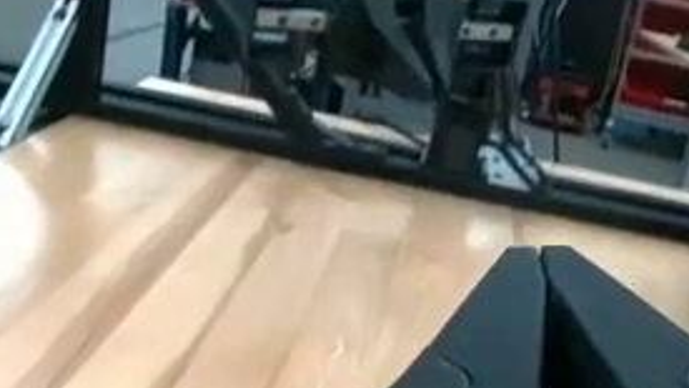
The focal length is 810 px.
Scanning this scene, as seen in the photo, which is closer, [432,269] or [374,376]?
[374,376]

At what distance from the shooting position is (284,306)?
19.84 inches

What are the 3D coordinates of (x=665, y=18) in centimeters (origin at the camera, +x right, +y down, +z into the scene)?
(162.5, -88.6, 387.0)

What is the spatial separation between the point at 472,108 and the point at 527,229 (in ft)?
0.409

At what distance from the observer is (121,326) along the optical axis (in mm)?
459

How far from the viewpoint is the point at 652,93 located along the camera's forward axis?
3.956 metres

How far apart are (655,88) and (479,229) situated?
143.30 inches

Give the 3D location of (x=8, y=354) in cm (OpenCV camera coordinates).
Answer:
(-15.9, 7.6, 42.1)

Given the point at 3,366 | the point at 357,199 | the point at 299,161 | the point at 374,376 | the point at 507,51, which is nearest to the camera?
the point at 3,366

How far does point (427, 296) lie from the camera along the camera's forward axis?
54.5 cm

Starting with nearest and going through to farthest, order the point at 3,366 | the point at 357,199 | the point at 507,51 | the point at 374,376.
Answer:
1. the point at 3,366
2. the point at 374,376
3. the point at 507,51
4. the point at 357,199

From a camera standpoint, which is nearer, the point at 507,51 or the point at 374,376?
the point at 374,376

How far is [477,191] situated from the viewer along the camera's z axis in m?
0.730

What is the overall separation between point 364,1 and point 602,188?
0.389 m

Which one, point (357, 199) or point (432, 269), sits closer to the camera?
point (432, 269)

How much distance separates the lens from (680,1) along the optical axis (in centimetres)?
376.2

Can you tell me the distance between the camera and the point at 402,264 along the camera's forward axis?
1.917 feet

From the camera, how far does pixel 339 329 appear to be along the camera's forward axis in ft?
1.601

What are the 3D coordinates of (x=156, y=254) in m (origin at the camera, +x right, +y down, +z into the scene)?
(-0.117, 0.037, 0.542)

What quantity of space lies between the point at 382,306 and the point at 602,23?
13.142 ft

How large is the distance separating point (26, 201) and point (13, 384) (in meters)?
0.213

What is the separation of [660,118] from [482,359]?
13.773 feet

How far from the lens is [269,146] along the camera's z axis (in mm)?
753
